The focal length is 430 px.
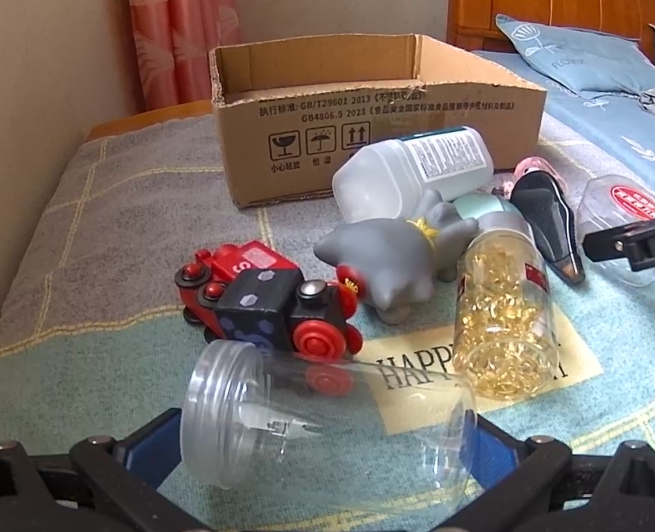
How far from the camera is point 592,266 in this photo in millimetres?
248

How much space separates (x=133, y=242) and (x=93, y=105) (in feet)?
1.20

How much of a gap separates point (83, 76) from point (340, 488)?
57.1 centimetres

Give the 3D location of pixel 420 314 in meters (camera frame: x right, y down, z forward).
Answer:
(0.048, 0.025, 0.218)

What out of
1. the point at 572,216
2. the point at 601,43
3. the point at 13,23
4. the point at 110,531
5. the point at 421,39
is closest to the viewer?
the point at 110,531

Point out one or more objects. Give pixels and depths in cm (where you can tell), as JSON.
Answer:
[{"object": "clear jar", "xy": [328, 426]}, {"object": "white bottle", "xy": [410, 167], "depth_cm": 22.6}]

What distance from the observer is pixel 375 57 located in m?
0.48

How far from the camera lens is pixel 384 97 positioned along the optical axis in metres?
0.27

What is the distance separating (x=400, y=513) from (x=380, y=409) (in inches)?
1.76

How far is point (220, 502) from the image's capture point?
0.14 metres

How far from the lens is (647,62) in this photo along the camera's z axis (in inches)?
44.58

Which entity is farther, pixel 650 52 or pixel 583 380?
pixel 650 52

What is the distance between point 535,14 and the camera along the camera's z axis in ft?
3.87

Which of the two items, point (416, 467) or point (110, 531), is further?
point (416, 467)

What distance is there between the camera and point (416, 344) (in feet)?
0.67

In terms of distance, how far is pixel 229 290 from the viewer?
17.0 centimetres

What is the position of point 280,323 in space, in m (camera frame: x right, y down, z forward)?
(-0.017, 0.021, 0.156)

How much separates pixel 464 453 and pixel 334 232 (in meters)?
0.12
